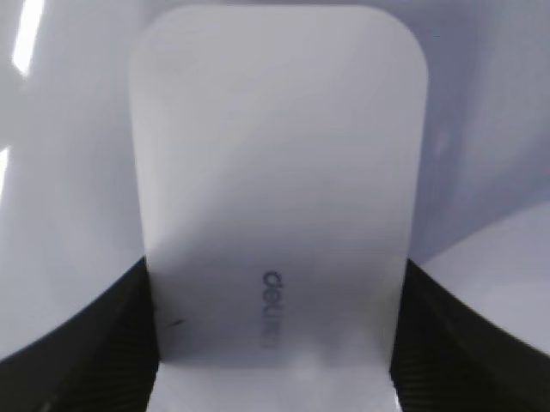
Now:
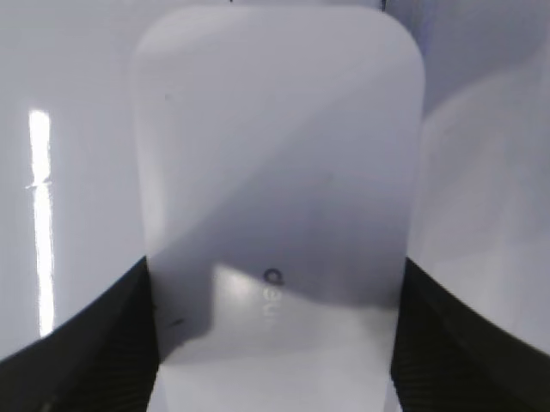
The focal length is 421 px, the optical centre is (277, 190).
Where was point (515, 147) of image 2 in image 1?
out of view
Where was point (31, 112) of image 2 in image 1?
out of view
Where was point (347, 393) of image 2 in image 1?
out of view
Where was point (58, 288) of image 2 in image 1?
out of view
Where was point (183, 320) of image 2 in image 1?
moved
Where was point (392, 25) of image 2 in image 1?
moved
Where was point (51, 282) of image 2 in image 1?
out of view
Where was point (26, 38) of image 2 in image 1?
out of view
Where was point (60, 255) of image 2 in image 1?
out of view
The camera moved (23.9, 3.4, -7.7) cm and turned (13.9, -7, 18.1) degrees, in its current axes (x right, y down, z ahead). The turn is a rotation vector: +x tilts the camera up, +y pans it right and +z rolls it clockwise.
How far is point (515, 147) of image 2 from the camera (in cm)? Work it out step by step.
Match in image 1: out of view, so can't triangulate
Depth ≈ 16.4 cm
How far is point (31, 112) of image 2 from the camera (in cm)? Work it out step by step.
Match in image 1: out of view, so can't triangulate
Depth ≈ 17.4 cm
